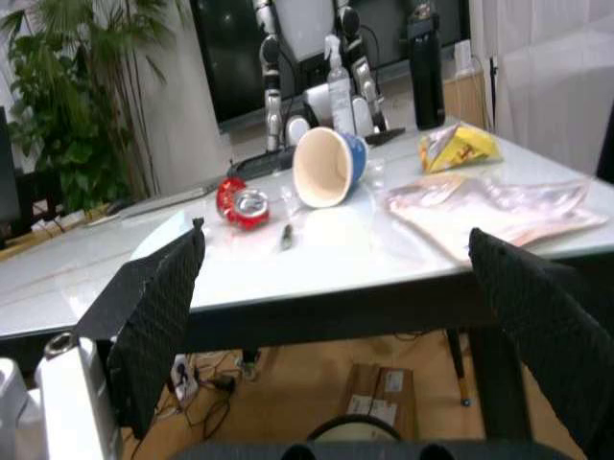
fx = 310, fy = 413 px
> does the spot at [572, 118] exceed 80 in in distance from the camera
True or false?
false
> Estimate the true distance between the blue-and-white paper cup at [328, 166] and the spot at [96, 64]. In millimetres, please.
2867 mm
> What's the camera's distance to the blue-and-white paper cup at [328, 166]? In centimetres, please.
43.5 cm
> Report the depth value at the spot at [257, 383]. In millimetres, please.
1501 mm
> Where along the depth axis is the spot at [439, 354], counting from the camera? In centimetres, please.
136.6 cm
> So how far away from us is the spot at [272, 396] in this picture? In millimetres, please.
1405 mm
